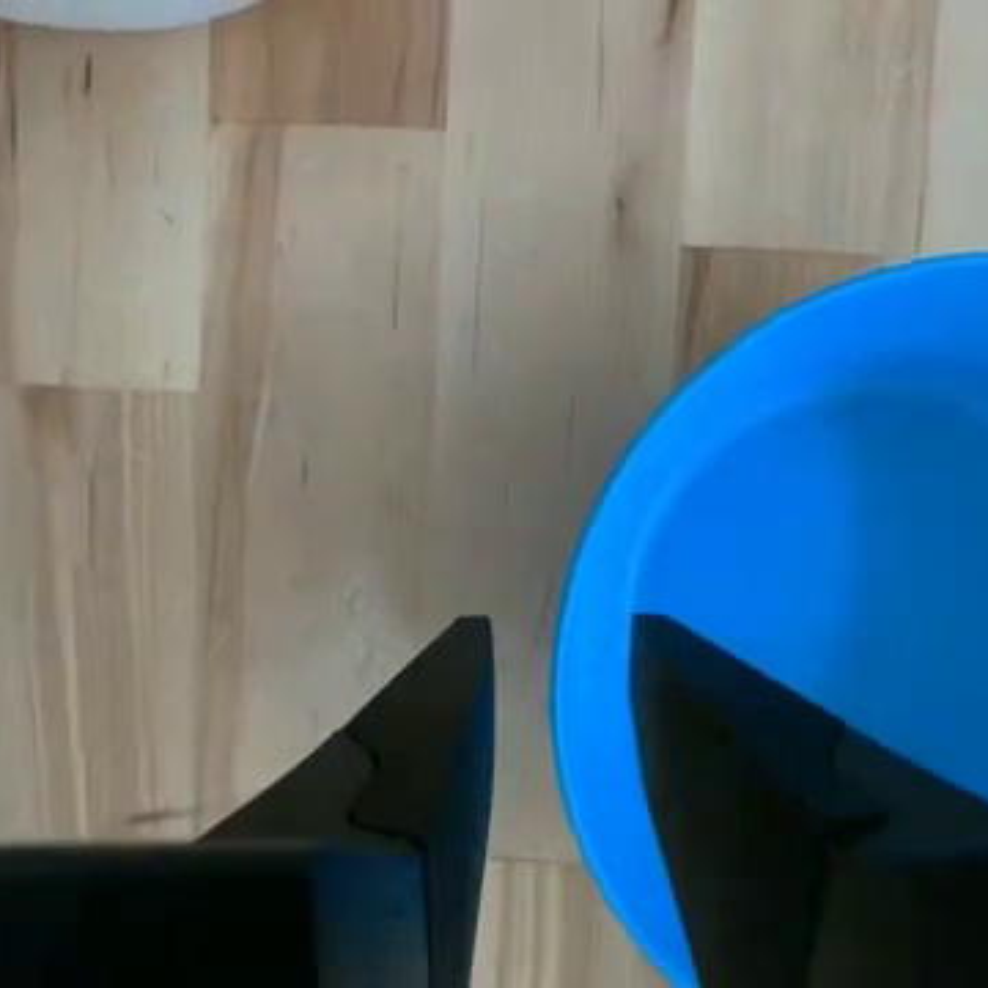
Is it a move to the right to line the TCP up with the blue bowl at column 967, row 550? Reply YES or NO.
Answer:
YES
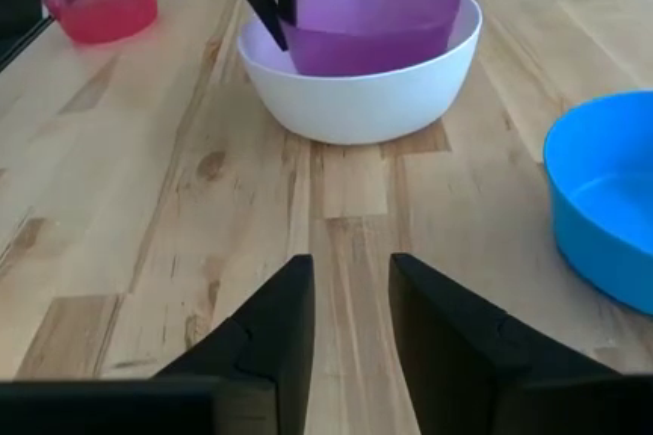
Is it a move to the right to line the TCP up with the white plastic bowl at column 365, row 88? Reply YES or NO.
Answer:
YES
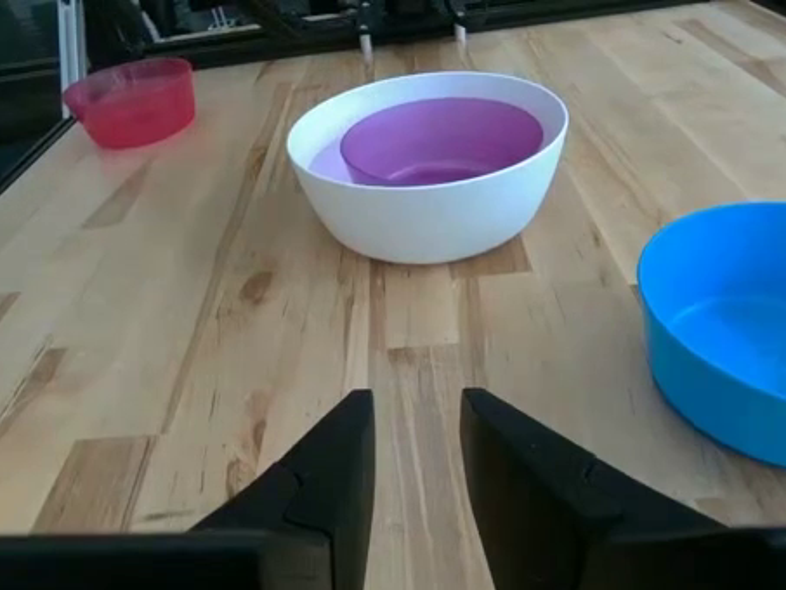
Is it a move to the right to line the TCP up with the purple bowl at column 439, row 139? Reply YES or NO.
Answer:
YES
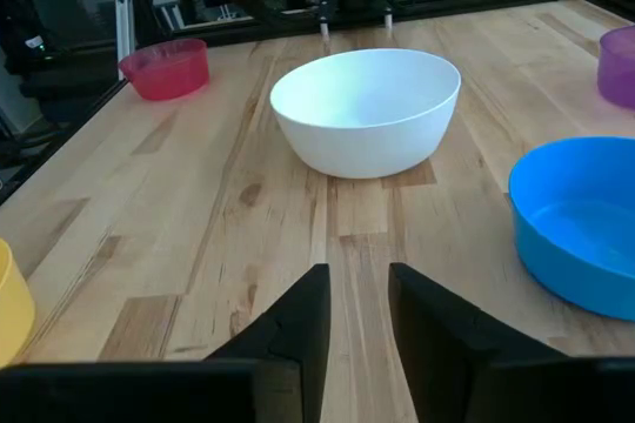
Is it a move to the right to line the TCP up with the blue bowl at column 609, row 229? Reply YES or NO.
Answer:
YES
